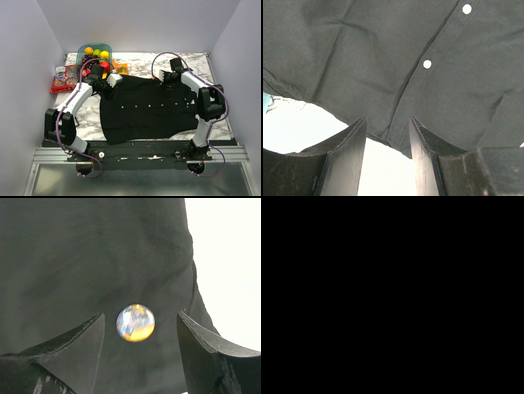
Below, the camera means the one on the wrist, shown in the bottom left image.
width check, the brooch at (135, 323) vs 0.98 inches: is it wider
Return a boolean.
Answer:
true
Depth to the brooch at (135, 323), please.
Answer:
8.6 inches
